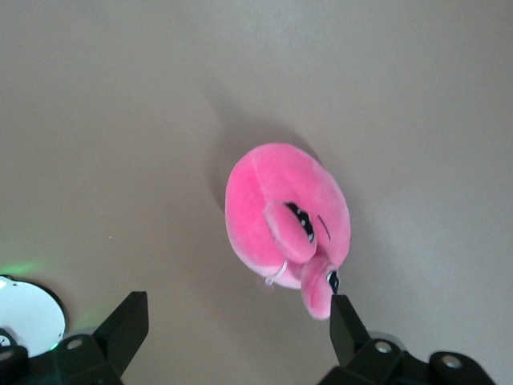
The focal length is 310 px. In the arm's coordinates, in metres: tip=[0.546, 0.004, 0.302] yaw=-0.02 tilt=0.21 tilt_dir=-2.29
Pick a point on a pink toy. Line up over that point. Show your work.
Pink toy: at (287, 214)
Spot straight below the gripper: (265, 232)
Offset right in the picture ≈ 0.020 m
Offset up in the picture ≈ 0.016 m
Picture right, in the arm's axes = (cos(yaw), sin(yaw)) = (cos(-0.02), sin(-0.02)) = (1.000, -0.020)
Picture up, in the arm's axes = (-sin(yaw), cos(yaw)) = (0.020, 1.000)
Move = offset right · picture right + offset up · picture up = 0.020 · (1.000, -0.020) + 0.016 · (0.020, 1.000) = (0.020, 0.016) m
Goal = tip + move = (0.546, 0.004) + (0.020, 0.016) = (0.566, 0.020) m
Length of the move = √(0.020² + 0.016²) = 0.026 m
Already lined up (within 0.02 m)? 0.026 ≥ 0.02, so no
